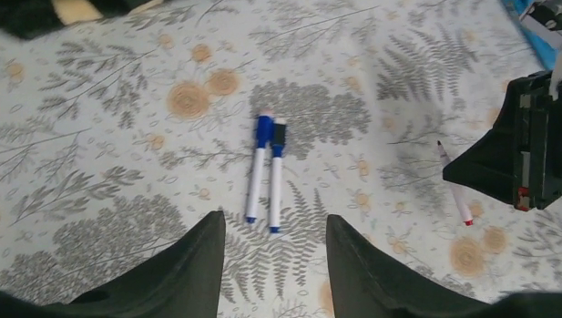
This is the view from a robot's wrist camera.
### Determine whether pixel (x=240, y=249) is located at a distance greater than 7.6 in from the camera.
yes

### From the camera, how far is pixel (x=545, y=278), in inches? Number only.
16.3

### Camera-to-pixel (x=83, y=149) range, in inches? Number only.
13.8

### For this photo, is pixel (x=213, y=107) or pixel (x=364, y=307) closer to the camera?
pixel (x=364, y=307)

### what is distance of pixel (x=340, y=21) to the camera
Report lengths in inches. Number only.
17.9

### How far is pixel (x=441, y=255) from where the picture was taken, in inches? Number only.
15.6

